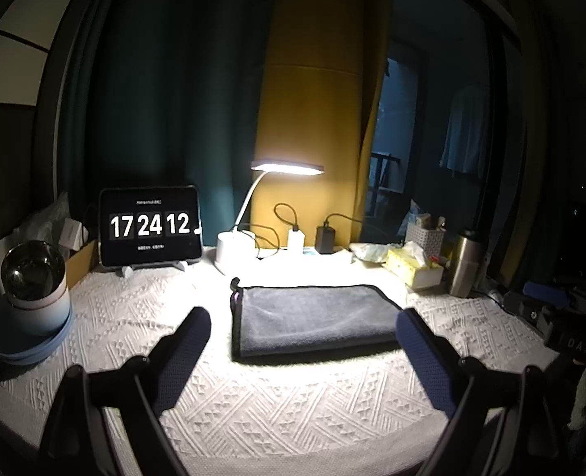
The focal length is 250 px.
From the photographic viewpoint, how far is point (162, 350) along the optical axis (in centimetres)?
7.6

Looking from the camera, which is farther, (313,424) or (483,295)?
(483,295)

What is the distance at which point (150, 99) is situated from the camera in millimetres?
472

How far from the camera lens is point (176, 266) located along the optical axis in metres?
0.54

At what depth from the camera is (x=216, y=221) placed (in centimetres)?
63.1

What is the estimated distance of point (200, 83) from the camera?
1.617ft

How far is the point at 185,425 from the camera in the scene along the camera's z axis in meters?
0.20

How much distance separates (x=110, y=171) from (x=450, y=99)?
2.23 meters

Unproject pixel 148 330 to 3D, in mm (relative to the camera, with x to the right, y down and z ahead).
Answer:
(-228, 144, 327)

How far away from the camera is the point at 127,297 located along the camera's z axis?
391 millimetres

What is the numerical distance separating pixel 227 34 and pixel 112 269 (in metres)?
0.63

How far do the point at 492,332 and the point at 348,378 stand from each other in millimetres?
351

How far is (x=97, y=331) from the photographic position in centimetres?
28.6

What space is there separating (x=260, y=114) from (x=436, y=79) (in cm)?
167.8

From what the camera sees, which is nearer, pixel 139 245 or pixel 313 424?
pixel 313 424

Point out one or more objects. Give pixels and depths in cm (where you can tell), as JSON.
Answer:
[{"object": "bowl-topped jar", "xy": [33, 289]}, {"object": "white textured tablecloth", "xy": [287, 404], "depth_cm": 25.3}, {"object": "grey towel", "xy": [312, 318], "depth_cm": 41.7}]

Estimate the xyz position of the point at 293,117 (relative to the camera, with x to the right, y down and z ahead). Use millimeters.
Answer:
(0, -292, 559)

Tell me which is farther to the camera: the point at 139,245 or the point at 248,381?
the point at 139,245
